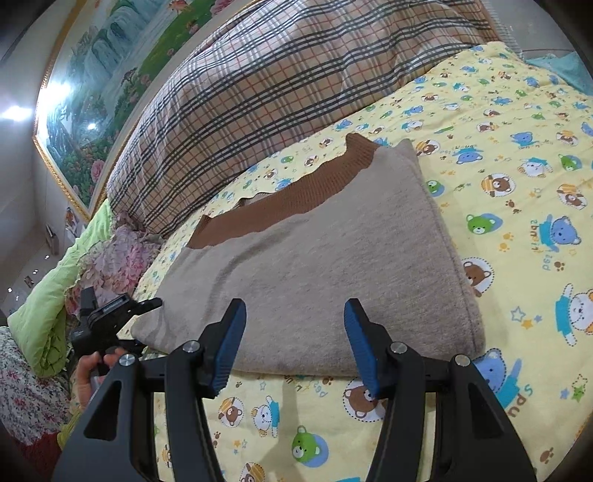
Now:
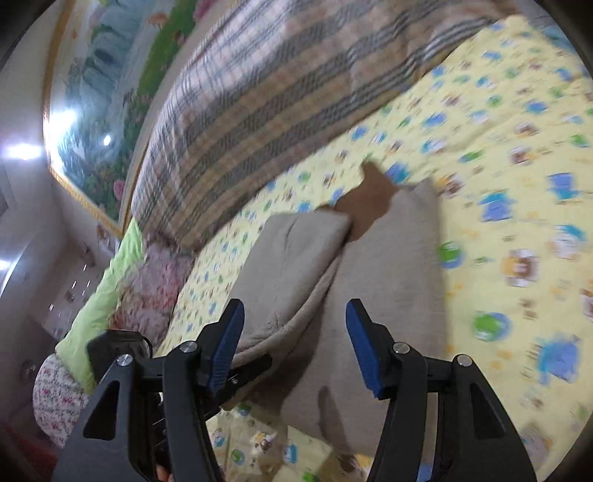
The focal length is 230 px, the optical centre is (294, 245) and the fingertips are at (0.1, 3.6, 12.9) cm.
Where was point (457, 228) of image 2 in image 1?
[436, 172]
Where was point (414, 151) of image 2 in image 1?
[395, 129]
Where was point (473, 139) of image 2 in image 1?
[447, 120]
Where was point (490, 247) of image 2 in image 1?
[466, 178]
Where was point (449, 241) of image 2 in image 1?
[430, 181]
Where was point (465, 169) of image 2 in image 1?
[440, 137]
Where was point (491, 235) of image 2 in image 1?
[465, 171]
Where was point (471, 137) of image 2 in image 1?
[445, 118]
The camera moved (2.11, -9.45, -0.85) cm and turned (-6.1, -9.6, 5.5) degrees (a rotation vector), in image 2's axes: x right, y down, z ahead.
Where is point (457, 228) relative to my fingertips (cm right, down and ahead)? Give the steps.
Match in image 1: (436, 172)
Lens distortion: too large to triangulate
Depth ~ 16.6 cm
Right of the camera ~ 14.5 cm
Down from the camera ~ -1.5 cm
From the fingertips = (right, down, depth) - fingertips = (14.5, -1.5, 16.6) - (0.1, 3.6, 12.9) = (14.4, -5.1, 3.7) cm
Would closing now pinch that exact spot? no
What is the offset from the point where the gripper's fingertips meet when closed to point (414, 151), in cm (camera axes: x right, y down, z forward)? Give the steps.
Match in image 1: (395, 129)
Lens distortion: too large to triangulate
Depth ~ 24.8 cm
Right of the camera ~ 15.5 cm
Down from the camera ~ -12.2 cm
From the fingertips = (right, down, depth) - fingertips = (15.5, -12.2, 24.8) - (0.1, 3.6, 12.9) = (15.4, -15.8, 11.9) cm
Would closing now pinch that exact spot? no
